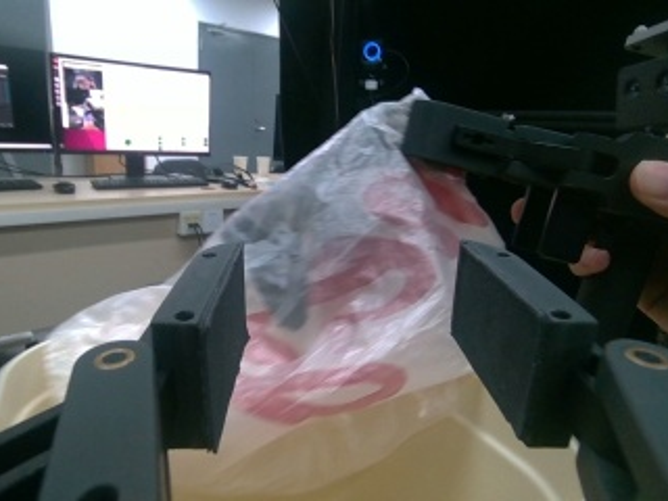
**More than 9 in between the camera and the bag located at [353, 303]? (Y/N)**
N

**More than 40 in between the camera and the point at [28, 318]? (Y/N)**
Y

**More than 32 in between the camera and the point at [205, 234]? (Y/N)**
Y

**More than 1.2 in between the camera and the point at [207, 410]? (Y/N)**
Y

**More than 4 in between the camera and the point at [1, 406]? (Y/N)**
Y

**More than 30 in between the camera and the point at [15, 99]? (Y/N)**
Y

